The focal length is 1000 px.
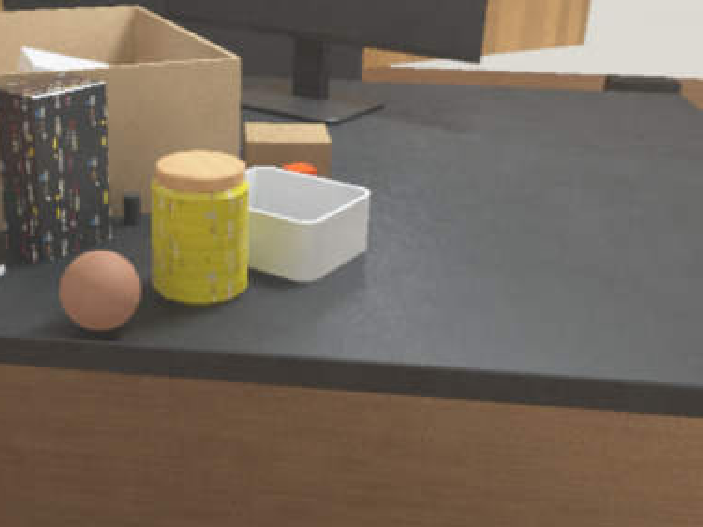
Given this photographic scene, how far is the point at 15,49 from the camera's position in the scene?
1.362 metres

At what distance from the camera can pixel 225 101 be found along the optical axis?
44.02 inches

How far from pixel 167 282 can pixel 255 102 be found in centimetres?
73.0

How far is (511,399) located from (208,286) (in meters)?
0.278

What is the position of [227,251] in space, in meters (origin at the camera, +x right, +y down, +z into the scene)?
(-0.112, -0.011, 0.893)

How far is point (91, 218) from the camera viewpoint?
3.319 feet

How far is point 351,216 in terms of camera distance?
101.0cm

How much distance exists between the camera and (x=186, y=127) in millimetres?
1107

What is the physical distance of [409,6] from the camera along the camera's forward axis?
1.463 meters

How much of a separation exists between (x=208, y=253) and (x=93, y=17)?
0.665 metres

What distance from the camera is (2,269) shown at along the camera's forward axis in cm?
94.1

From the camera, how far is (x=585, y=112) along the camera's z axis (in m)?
1.655

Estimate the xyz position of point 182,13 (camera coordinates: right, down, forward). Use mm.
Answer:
(-289, -427, 1684)

